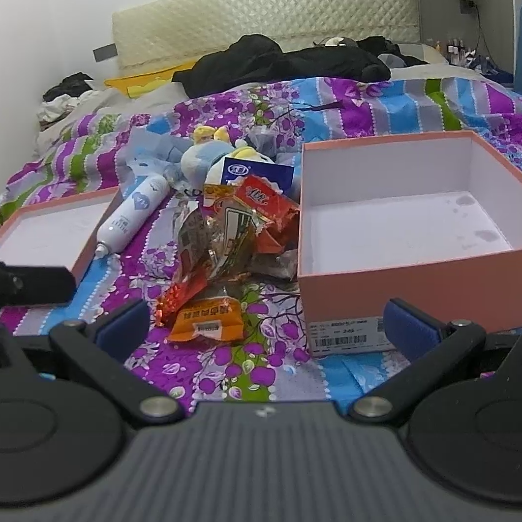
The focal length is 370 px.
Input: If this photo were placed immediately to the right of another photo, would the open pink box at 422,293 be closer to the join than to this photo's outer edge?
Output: no
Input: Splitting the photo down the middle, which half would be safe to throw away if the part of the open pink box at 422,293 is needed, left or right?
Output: left
